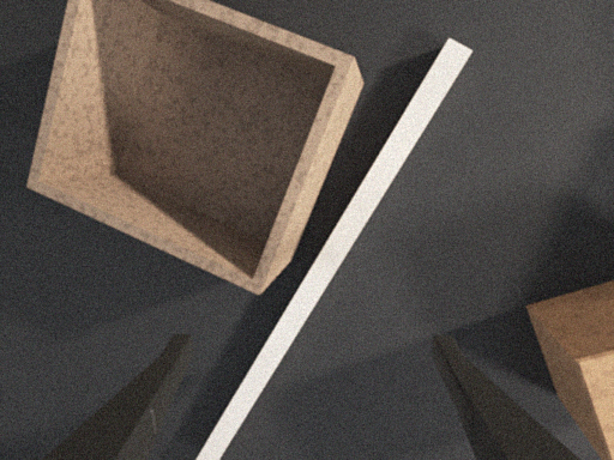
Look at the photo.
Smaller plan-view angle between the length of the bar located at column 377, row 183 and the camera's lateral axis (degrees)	60
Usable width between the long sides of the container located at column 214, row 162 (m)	0.077
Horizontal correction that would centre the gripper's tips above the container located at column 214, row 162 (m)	0.089
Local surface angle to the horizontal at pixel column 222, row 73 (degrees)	0
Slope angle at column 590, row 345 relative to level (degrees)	90
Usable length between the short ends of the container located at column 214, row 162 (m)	0.091
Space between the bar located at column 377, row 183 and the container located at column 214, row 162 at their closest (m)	0.010
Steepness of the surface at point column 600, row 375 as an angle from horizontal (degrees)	0
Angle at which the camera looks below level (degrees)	75
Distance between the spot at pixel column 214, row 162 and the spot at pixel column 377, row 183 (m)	0.076
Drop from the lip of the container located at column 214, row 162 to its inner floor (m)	0.047
